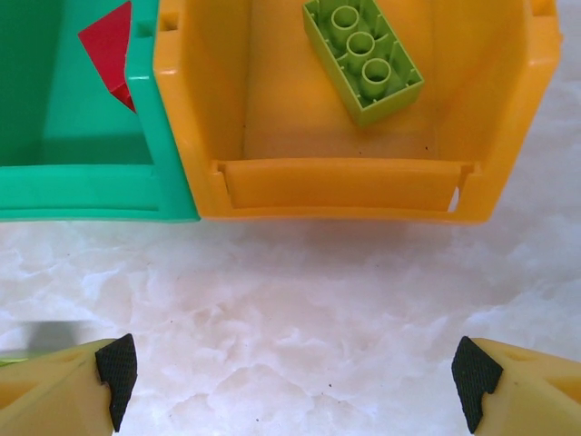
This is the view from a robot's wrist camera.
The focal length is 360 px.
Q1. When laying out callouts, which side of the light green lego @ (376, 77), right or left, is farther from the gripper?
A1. right

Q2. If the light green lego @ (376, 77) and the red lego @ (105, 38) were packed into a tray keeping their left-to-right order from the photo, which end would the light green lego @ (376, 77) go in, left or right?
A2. right

